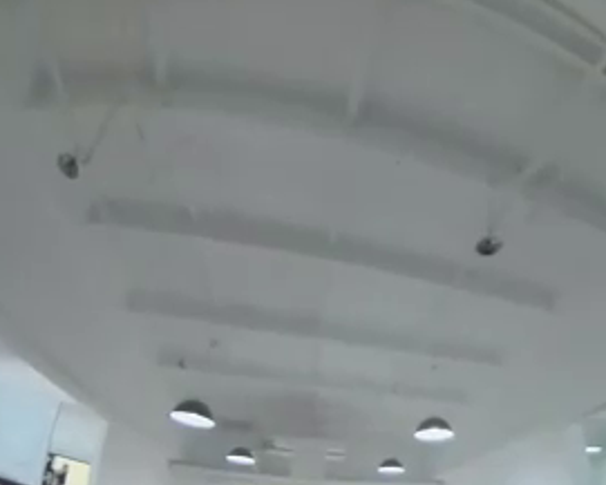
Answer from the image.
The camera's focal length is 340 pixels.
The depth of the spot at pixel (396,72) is 2.4 m.
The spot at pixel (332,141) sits 2.9 m from the camera.
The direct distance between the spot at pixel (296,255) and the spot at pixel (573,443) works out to 3.9 m.
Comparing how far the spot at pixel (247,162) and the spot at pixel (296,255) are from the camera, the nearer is the spot at pixel (247,162).
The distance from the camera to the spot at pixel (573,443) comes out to 2.6 m.
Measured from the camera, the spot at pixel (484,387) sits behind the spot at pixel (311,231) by 1.0 m.
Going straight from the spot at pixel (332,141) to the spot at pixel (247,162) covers 0.8 m.
